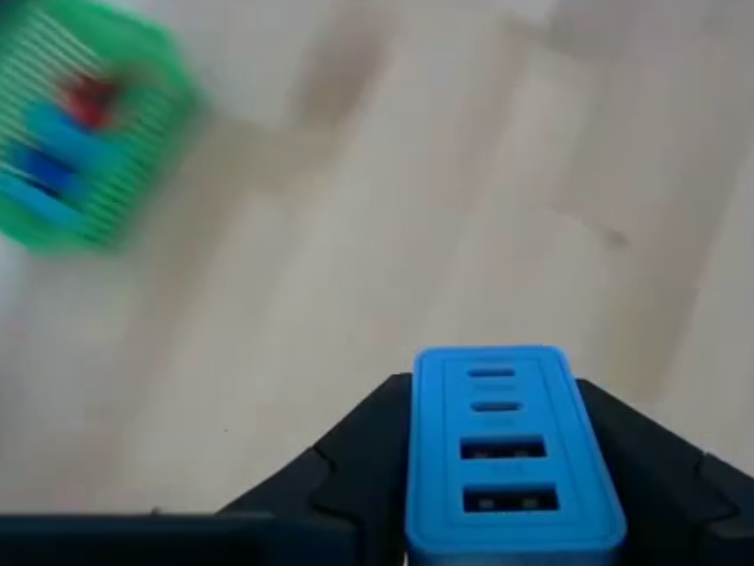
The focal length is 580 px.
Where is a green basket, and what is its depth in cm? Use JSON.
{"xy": [56, 36], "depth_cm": 38.4}
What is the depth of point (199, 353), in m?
0.360
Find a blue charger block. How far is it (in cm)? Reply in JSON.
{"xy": [513, 516], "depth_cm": 7.0}
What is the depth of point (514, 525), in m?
0.069
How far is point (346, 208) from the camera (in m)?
0.365
